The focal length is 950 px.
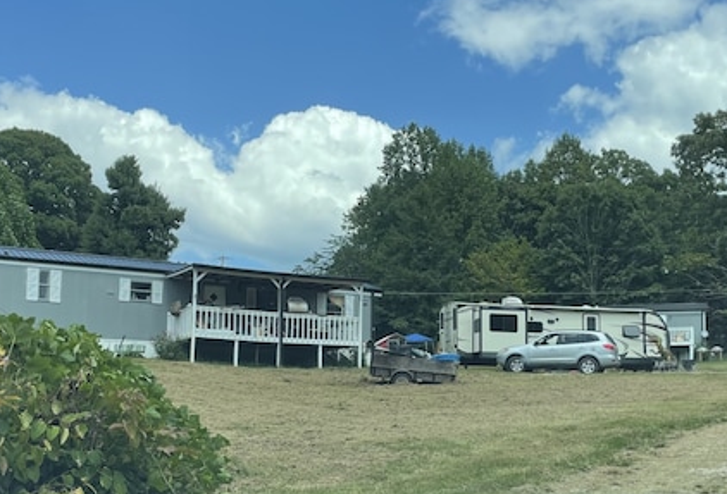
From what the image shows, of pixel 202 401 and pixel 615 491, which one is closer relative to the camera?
pixel 615 491

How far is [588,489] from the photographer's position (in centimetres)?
930

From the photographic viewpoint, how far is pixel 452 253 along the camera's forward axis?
58326 mm

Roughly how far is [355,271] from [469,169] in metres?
10.4

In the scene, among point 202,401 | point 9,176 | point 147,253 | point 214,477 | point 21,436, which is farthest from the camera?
point 147,253

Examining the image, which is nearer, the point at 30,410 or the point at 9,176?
the point at 30,410

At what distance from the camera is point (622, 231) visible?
5970cm

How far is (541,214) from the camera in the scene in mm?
64007

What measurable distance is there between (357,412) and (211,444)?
31.4 ft

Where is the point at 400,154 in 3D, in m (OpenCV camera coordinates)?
(2.80, -7.01, 71.29)

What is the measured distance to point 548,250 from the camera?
60.5m

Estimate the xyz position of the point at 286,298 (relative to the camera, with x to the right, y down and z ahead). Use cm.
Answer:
(-276, 186, 3440)

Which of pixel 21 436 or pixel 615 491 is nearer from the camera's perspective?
pixel 21 436

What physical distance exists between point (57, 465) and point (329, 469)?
14.1 ft

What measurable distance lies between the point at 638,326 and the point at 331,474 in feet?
90.7

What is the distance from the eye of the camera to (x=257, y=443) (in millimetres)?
13029

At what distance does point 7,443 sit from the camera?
22.0 ft

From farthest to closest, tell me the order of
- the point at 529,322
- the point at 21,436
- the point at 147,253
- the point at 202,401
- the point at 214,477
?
the point at 147,253 → the point at 529,322 → the point at 202,401 → the point at 214,477 → the point at 21,436

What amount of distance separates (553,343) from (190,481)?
25.6 metres

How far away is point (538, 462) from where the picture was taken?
10.6m

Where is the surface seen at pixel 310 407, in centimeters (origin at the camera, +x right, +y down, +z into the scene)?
(-103, 315, 1887)

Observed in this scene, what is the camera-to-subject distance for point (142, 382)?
8.07 meters

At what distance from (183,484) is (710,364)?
131 ft
